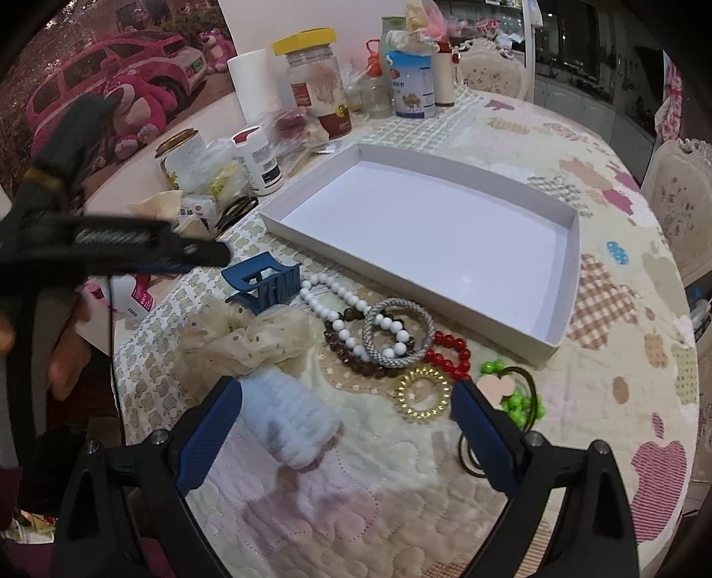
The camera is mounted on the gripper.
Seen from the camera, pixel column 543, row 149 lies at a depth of 36.8 cm.
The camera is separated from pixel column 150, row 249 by 10.2 cm.
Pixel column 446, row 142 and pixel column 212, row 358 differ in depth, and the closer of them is pixel column 212, row 358.
